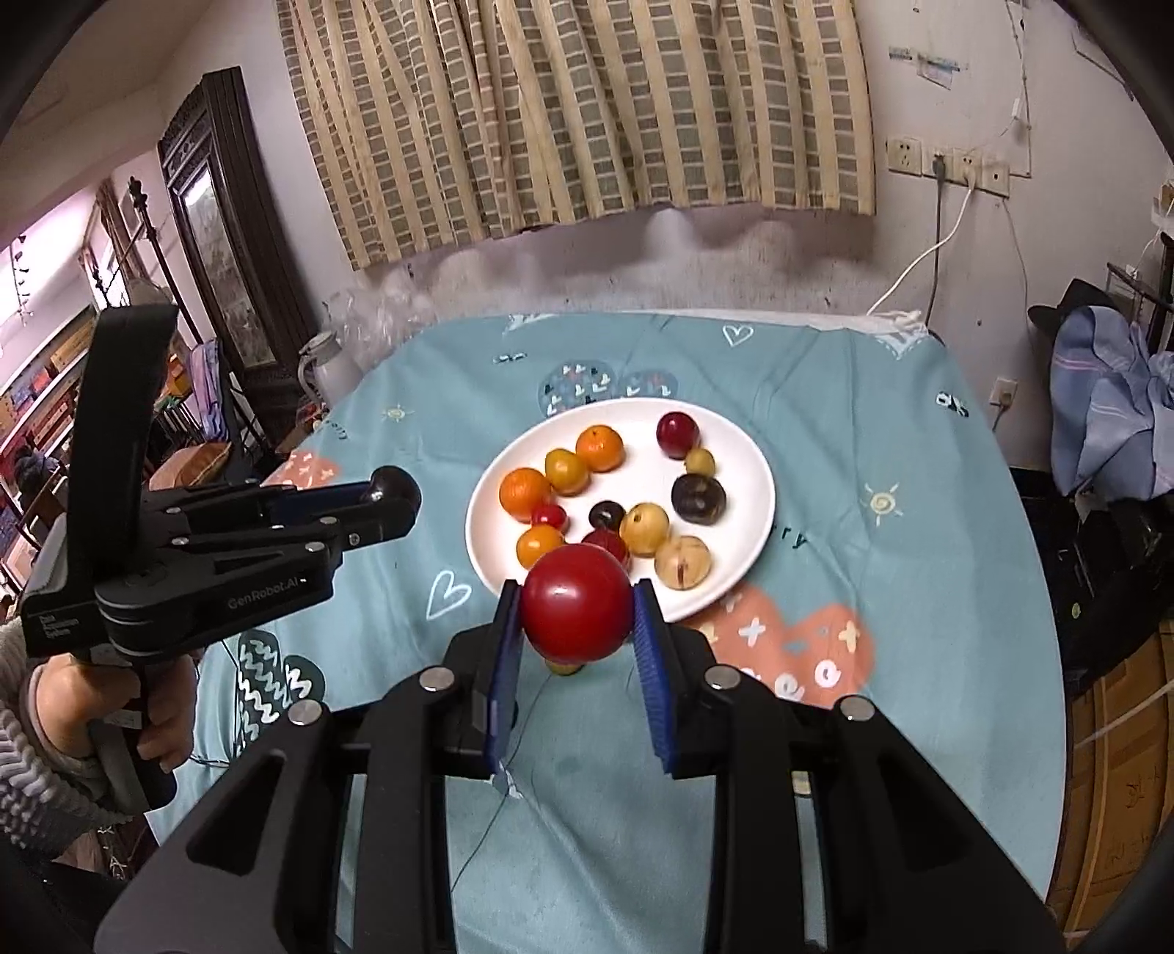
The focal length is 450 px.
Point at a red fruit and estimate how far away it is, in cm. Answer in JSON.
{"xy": [577, 594], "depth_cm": 10.8}
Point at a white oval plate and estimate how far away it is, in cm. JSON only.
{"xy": [735, 541], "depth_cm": 33.0}
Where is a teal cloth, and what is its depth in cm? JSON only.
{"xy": [593, 856], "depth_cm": 19.7}
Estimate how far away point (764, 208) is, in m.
0.840
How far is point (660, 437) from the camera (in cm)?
41.0
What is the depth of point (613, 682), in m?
0.282
